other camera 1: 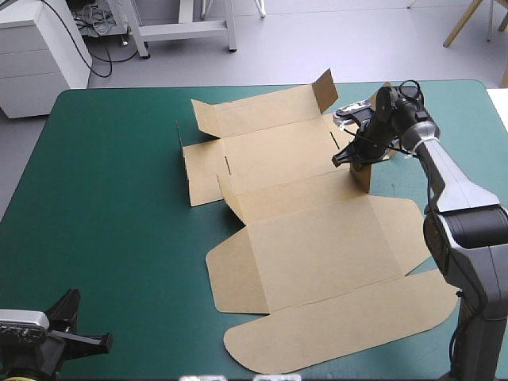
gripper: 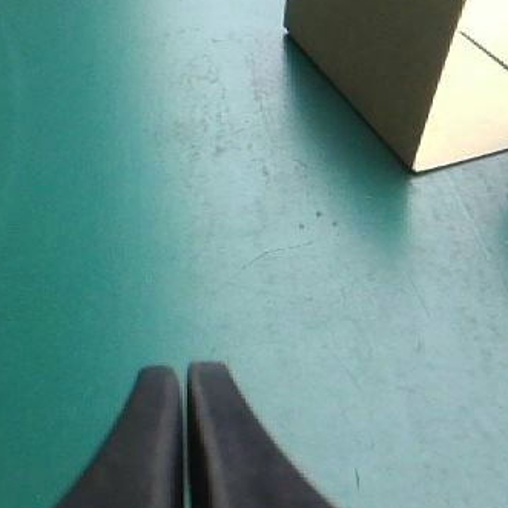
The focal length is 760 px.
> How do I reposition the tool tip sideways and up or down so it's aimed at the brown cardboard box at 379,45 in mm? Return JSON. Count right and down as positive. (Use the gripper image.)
{"right_mm": 114, "down_mm": -14}
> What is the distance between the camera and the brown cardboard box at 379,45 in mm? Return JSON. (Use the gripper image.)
{"estimate_mm": 418}
